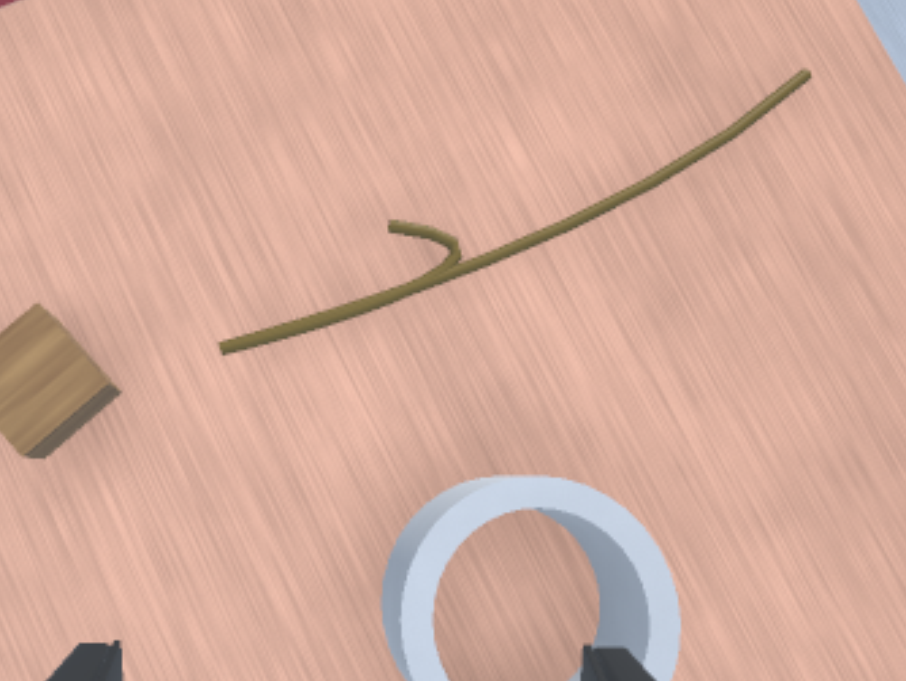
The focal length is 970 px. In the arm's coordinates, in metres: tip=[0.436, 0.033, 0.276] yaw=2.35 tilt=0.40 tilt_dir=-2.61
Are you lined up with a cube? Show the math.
Cube: pixel (36, 383)
Going straight down, the gripper lands at: (286, 553)
Gap right in the image ≈ -0.090 m
Gap up in the image ≈ 0.062 m
Image right, in the arm's axes = (cos(yaw), sin(yaw)) = (cos(2.35), sin(2.35)) = (-0.703, 0.711)
Image up, in the arm's axes = (-sin(yaw), cos(yaw)) = (-0.711, -0.703)
Move = gap right × image right + gap up × image up = -0.090 × (-0.703, 0.711) + 0.062 × (-0.711, -0.703) = (0.019, -0.108) m
Target = tip + move = (0.436, 0.033) + (0.019, -0.108) = (0.455, -0.075) m
Distance to move = √(0.019² + (-0.108)²) = 0.110 m
Lined up (within 0.02 m)? 0.110 ≥ 0.02, so no
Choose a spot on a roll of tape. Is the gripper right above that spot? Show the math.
Roll of tape: pixel (622, 614)
Going straight down, the gripper lands at: (286, 553)
Gap right in the image ≈ 0.123 m
Gap up in the image ≈ -0.020 m
Image right, in the arm's axes = (cos(yaw), sin(yaw)) = (cos(2.35), sin(2.35)) = (-0.703, 0.711)
Image up, in the arm's axes = (-sin(yaw), cos(yaw)) = (-0.711, -0.703)
Move = gap right × image right + gap up × image up = 0.123 × (-0.703, 0.711) + (-0.020) × (-0.711, -0.703) = (-0.072, 0.102) m
Target = tip + move = (0.436, 0.033) + (-0.072, 0.102) = (0.364, 0.135) m
Distance to move = √((-0.072)² + 0.102²) = 0.125 m
Lined up (within 0.02 m)? 0.125 ≥ 0.02, so no
